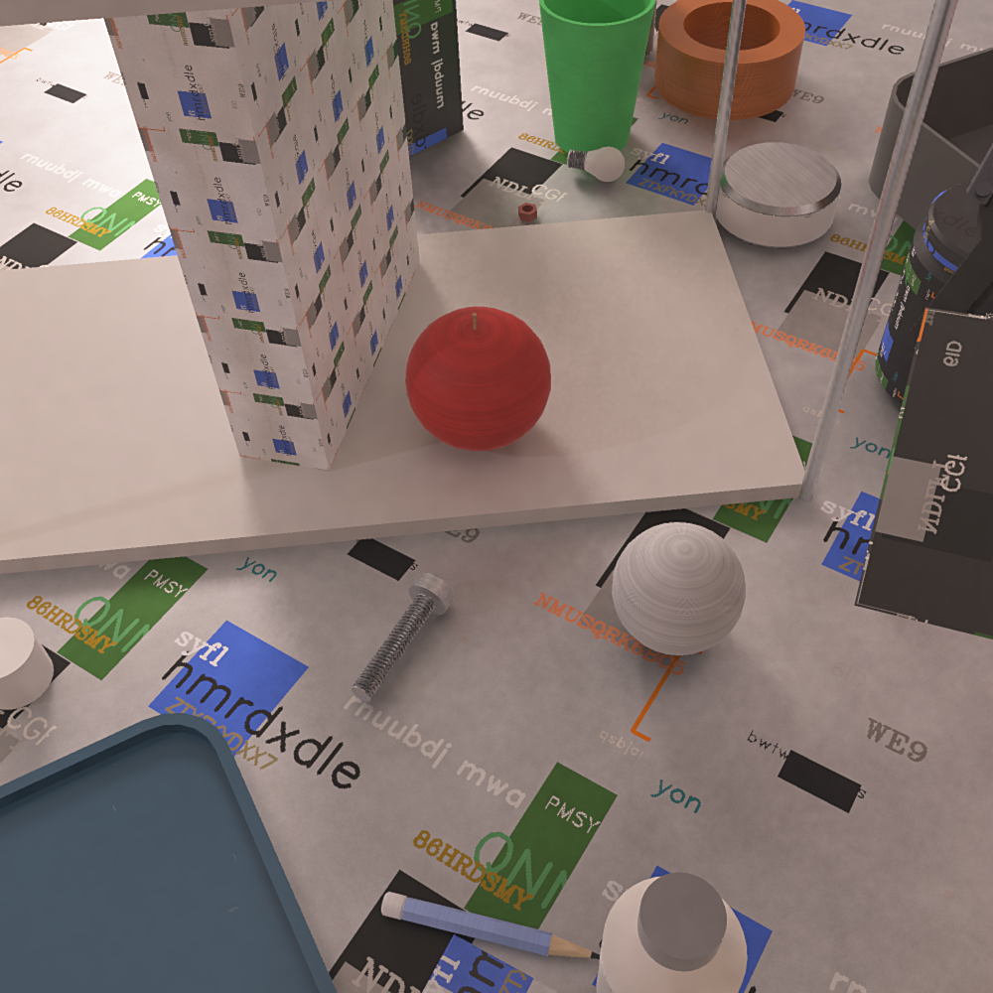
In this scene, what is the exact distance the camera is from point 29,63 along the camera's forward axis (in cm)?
98.2

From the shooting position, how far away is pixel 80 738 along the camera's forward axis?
1.844 ft

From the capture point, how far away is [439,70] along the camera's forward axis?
0.84m

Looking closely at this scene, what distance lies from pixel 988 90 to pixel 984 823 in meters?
0.58

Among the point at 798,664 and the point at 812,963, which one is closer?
the point at 812,963

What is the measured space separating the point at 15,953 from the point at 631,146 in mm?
683

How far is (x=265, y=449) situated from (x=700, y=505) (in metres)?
0.25

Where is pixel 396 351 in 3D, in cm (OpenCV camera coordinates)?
(-6.4, -9.3, 71.7)

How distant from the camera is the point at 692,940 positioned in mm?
384

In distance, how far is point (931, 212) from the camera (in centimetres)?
61.7

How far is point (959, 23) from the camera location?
97.6cm

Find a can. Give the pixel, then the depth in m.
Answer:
(778,195), 0.771 m

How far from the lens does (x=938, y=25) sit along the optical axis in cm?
42.5

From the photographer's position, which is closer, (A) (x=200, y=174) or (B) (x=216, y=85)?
(B) (x=216, y=85)

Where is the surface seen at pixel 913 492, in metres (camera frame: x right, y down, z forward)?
(0.098, -0.001, 0.266)

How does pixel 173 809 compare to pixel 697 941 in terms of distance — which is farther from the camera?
pixel 173 809

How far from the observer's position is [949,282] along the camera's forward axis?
1.125ft

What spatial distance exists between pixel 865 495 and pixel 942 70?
0.36 metres
